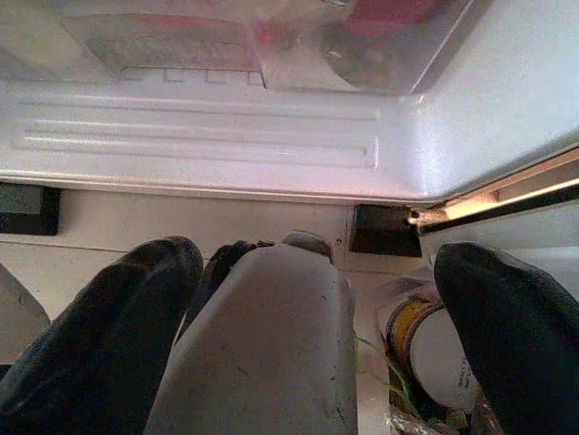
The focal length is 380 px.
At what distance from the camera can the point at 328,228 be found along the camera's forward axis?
1.669 feet

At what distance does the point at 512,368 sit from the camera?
0.237ft

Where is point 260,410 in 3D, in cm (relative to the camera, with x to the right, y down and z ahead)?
(-0.7, 4.5, 8.8)

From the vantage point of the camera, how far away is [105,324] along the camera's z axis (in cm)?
6.2

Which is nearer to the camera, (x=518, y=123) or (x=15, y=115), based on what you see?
(x=518, y=123)

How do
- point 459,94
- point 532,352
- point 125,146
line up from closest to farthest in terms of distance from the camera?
point 532,352 → point 459,94 → point 125,146

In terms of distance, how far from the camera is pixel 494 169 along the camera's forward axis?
0.282 metres

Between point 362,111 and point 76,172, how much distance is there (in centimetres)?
32.3

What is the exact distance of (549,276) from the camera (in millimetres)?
74

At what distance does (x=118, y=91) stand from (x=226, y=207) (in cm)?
19.0

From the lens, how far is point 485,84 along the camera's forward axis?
0.958 feet

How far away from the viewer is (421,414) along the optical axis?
1.264ft

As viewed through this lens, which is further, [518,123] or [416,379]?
[416,379]

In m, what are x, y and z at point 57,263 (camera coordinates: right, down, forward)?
(-0.330, 0.066, 0.538)

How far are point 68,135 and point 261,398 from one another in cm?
43.5

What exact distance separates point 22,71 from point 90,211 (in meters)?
0.195

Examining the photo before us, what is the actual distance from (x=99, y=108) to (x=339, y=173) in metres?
0.275

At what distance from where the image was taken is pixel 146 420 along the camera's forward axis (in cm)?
8.0

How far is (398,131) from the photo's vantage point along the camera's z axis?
0.392 meters

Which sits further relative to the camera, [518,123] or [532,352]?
[518,123]

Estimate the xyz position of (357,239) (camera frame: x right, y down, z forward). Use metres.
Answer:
(0.087, 0.029, 0.484)

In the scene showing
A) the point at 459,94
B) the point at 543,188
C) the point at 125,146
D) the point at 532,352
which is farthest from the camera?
the point at 125,146

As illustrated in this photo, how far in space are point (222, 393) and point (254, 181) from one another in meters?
0.327
